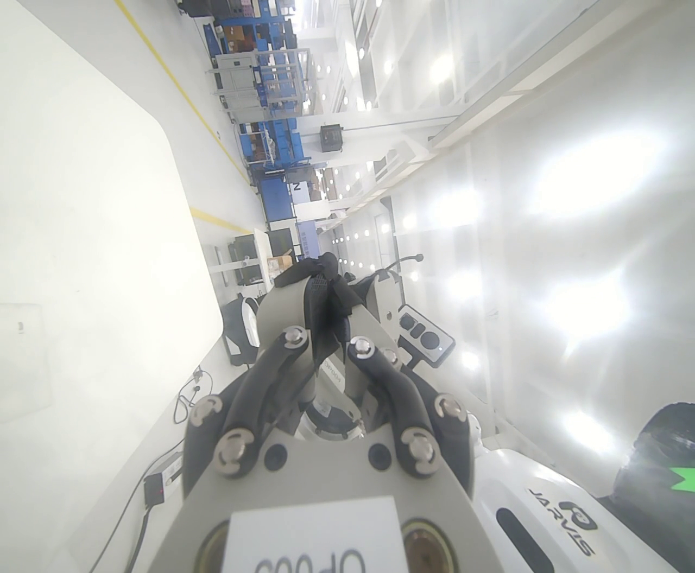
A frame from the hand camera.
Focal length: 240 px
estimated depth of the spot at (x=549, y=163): 3.20 meters
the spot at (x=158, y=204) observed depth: 0.55 meters
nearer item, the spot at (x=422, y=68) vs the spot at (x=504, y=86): the spot at (x=504, y=86)
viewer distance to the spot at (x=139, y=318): 0.41 meters
